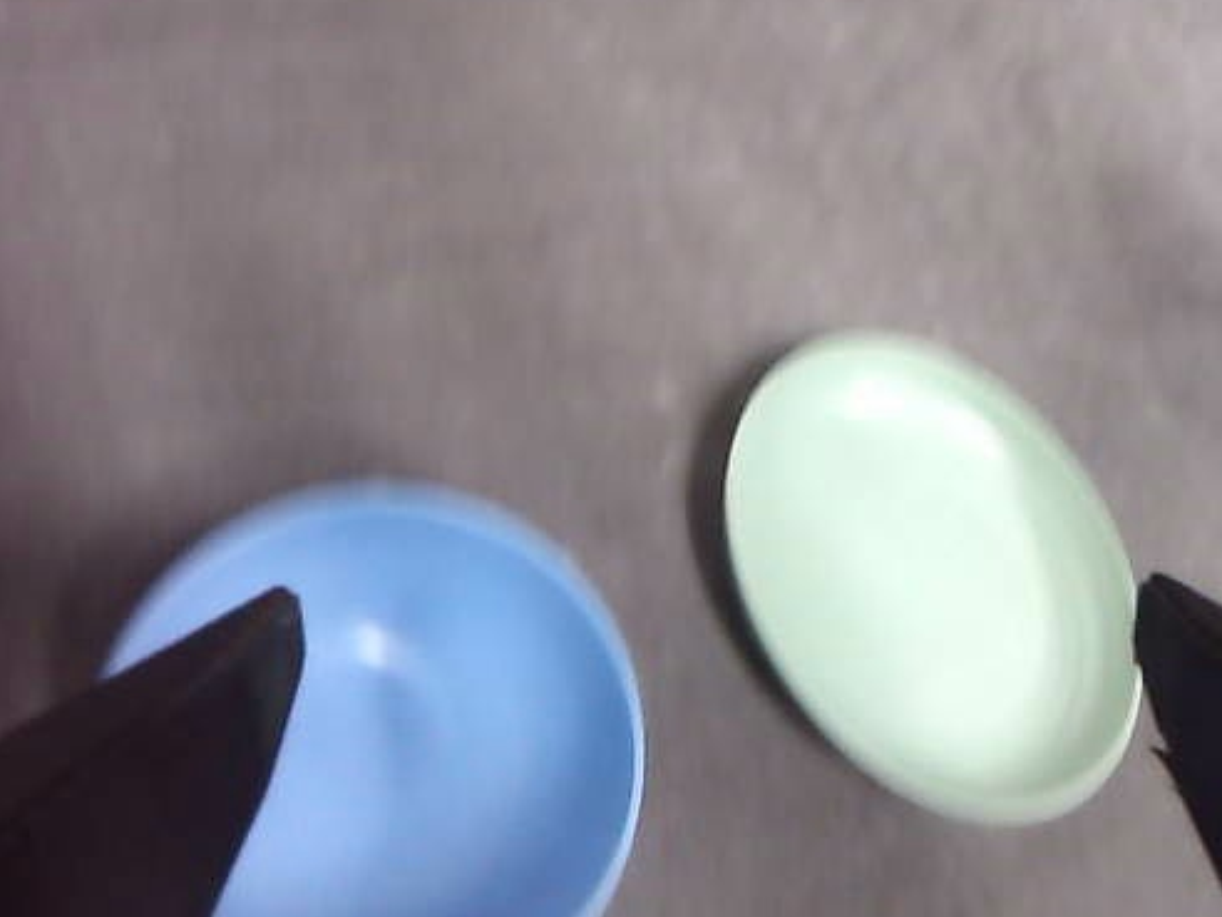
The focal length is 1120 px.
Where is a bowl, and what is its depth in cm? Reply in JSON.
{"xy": [930, 557], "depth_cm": 47.1}
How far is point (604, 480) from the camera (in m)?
0.420
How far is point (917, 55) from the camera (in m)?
0.693
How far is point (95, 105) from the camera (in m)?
0.403
